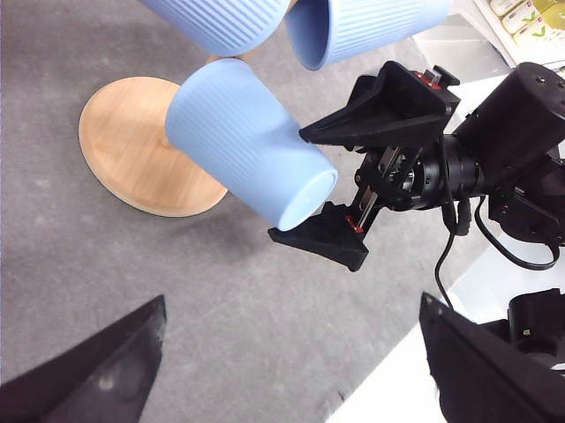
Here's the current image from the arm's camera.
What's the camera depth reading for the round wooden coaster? 368 millimeters, roughly.
